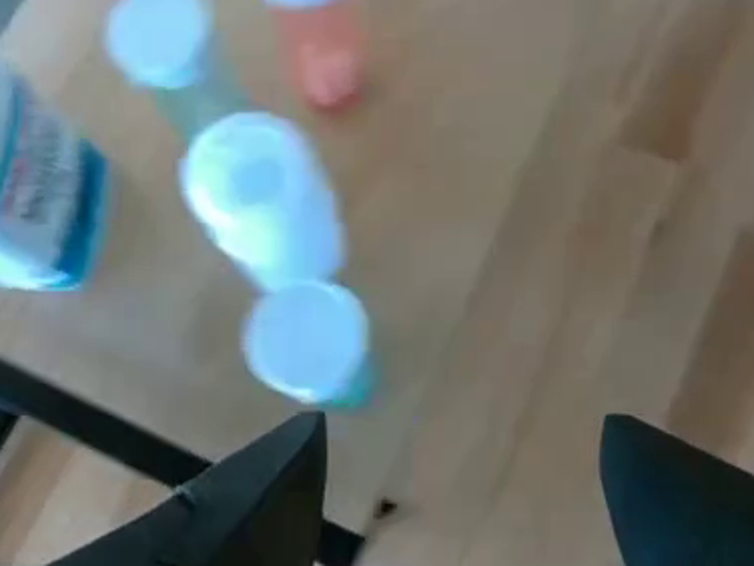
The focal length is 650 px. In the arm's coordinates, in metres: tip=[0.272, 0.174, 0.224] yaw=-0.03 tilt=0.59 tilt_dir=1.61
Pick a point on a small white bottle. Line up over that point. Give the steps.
Small white bottle: pixel (255, 179)
Going straight down, the gripper lands at: (459, 476)
Offset right in the picture ≈ -0.051 m
Offset up in the picture ≈ 0.065 m
Picture right, in the arm's axes = (cos(yaw), sin(yaw)) = (cos(-0.03), sin(-0.03)) = (1.000, -0.030)
Picture up, in the arm's axes = (-sin(yaw), cos(yaw)) = (0.030, 1.000)
Move = offset right × picture right + offset up × picture up = -0.051 × (1.000, -0.030) + 0.065 × (0.030, 1.000) = (-0.049, 0.067) m
Goal = tip + move = (0.272, 0.174) + (-0.049, 0.067) = (0.223, 0.241) m
Length of the move = √((-0.049)² + 0.067²) = 0.083 m
Lined up before the move (within 0.02 m)? 0.083 ≥ 0.02, so no
